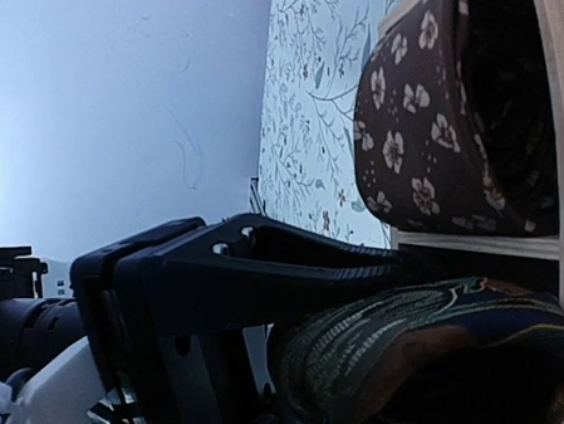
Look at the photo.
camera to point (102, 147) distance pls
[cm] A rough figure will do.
71 cm
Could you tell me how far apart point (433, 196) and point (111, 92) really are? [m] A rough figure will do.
0.69 m
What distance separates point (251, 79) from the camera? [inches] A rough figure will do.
28 in
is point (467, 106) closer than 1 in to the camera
no
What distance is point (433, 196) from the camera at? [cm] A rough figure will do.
10 cm
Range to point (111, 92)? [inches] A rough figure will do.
27 in
